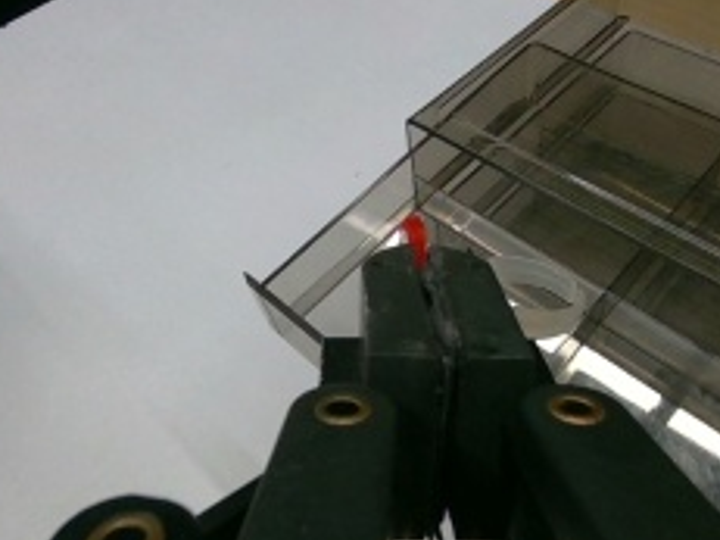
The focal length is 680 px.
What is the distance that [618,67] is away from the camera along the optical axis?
274 mm

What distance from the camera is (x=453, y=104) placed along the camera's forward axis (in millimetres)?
214

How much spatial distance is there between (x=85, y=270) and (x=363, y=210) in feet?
0.61

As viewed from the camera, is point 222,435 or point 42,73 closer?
point 222,435

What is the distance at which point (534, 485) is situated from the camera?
6.7cm

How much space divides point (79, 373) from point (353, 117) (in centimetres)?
19.3

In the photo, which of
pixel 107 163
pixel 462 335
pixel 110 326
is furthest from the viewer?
pixel 107 163

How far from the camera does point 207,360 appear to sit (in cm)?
29.3

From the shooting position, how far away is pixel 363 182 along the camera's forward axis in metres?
0.34

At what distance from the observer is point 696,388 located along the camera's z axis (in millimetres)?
183

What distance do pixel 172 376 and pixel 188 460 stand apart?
0.131ft

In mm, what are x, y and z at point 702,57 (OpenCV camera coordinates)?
(127, -79, 248)

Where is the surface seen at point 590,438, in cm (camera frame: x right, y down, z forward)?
(2.3, 1.7, 6.7)

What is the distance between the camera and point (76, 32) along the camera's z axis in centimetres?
46.9

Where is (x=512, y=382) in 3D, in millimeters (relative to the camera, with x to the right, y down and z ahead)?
(17, 13, 77)

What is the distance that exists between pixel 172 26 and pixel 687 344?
1.305 feet

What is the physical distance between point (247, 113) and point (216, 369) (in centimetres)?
16.7

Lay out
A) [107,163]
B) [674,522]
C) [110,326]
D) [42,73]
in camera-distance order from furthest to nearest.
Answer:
[42,73] → [107,163] → [110,326] → [674,522]

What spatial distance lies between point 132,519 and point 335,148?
0.31m

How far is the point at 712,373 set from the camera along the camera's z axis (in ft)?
0.58

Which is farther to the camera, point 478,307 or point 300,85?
point 300,85

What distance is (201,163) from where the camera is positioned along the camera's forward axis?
37.0cm
